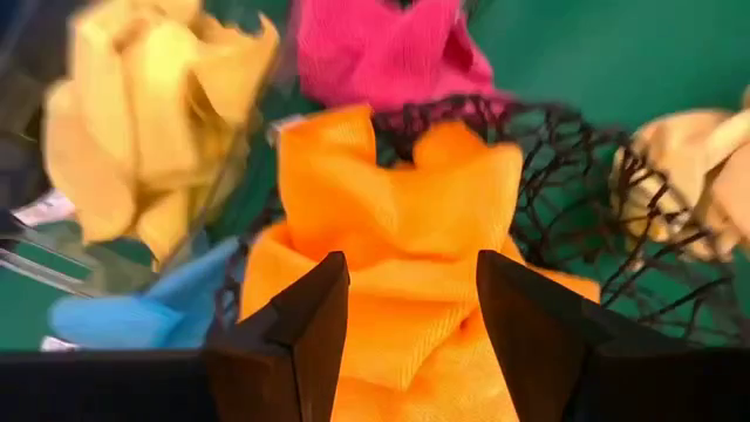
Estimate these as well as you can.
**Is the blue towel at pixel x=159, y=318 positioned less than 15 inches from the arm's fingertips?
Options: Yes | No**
Yes

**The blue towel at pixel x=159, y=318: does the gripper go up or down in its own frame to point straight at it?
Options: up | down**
down

